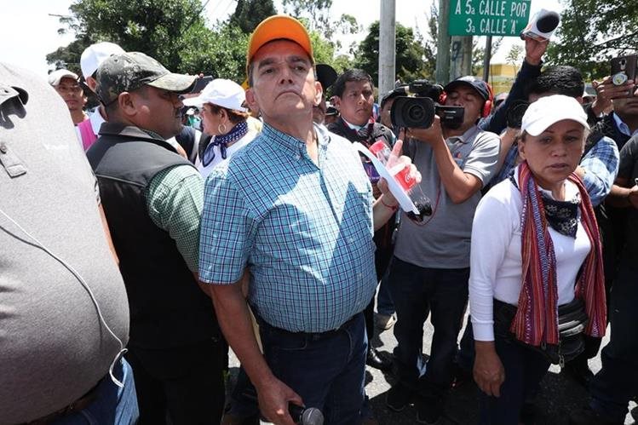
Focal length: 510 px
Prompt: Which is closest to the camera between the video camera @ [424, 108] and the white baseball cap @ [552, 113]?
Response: the white baseball cap

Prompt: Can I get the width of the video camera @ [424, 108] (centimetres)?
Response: 17 cm

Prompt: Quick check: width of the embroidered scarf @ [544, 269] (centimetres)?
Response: 25 cm

